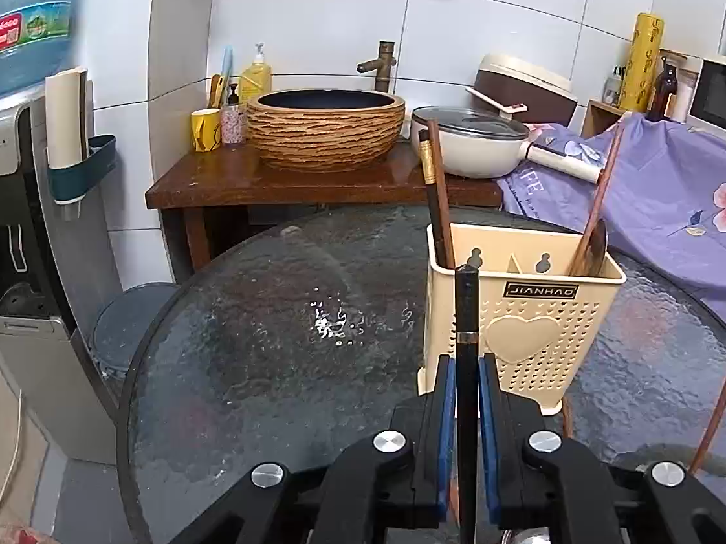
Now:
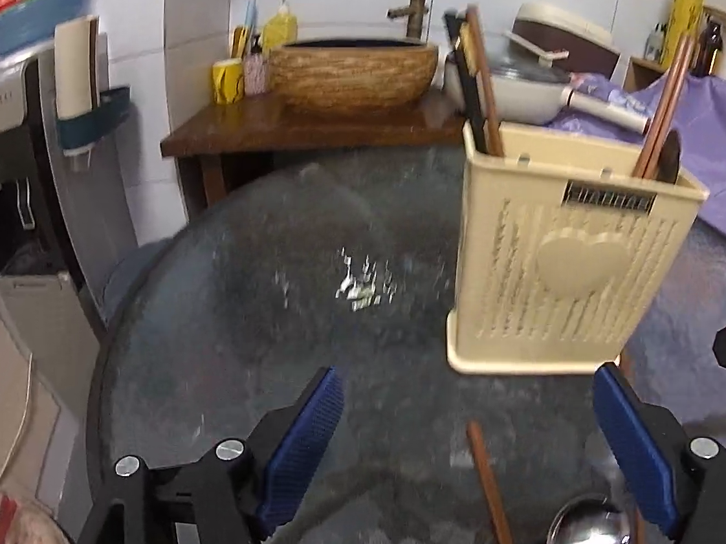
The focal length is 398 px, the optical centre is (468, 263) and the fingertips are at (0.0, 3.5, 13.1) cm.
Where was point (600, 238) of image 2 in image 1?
[535, 318]
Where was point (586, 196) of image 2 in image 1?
[522, 289]
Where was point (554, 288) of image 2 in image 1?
[501, 356]
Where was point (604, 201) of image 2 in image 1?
[537, 292]
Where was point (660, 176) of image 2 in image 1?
[589, 258]
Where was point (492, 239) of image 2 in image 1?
[449, 322]
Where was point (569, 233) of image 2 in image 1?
[510, 315]
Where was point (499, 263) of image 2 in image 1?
[456, 340]
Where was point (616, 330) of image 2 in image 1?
[557, 381]
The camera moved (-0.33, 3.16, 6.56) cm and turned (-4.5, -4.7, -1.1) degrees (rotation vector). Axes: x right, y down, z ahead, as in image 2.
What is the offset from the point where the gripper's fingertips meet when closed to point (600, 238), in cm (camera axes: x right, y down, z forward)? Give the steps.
In image 1: (535, 318)
Lens distortion: small
Corrected for the turn = (535, 318) rotated by (4.5, 4.7, 1.1) degrees = (568, 289)
Parallax in y = 289 - 238 = 51 px
Pixels from centre = 289 - 263 = 26 px
Depth = (focal length * move down - pixels from centre * move ahead) / parallax = (398 * 3.16 - 26 * 6.56) / 51 = (1257.68 - 170.56) / 51 = 1087.12 / 51 = 21.3 cm
Right of the camera: about 7.3 cm
Down from the camera: about -1.4 cm
Offset = (right, down, depth) - fingertips = (7.3, -1.4, 21.3) - (0.0, 3.5, 13.1) = (7.3, -4.9, 8.2) cm
Between the fingers? no
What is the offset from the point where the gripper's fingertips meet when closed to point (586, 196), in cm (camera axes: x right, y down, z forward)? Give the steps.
In image 1: (522, 289)
Lens distortion: small
Corrected for the turn = (522, 289) rotated by (4.5, 4.7, 1.1) degrees = (555, 259)
Parallax in y = 259 - 196 = 63 px
Pixels from centre = 259 - 263 = -4 px
Depth = (focal length * move down - pixels from centre * move ahead) / parallax = (398 * 3.16 - (-4) * 6.56) / 63 = (1257.68 - (-26.24)) / 63 = 1283.92 / 63 = 20.4 cm
Right of the camera: about 6.3 cm
Down from the camera: about -3.6 cm
Offset = (right, down, depth) - fingertips = (6.3, -3.6, 20.4) - (0.0, 3.5, 13.1) = (6.3, -7.1, 7.3) cm
Between the fingers? no
